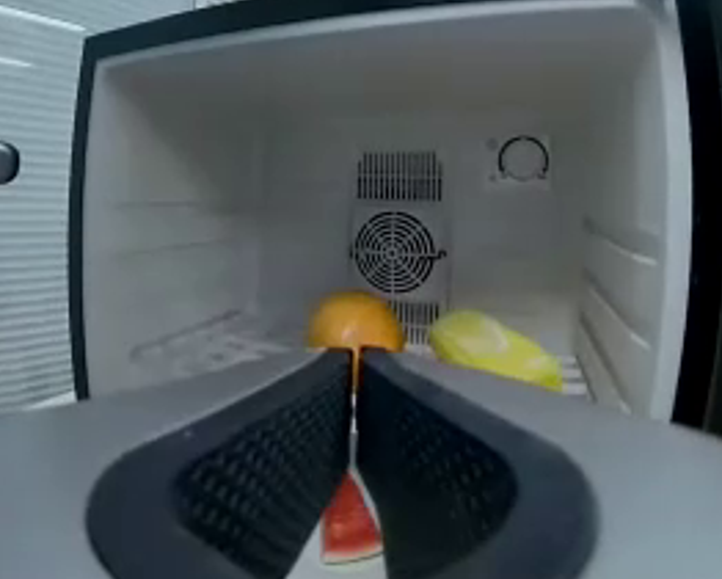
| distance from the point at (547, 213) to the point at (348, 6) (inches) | 10.4 |
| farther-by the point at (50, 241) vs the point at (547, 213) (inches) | 14.9 |
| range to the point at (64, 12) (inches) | 24.0 |
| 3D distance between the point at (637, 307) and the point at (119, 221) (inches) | 14.0 |
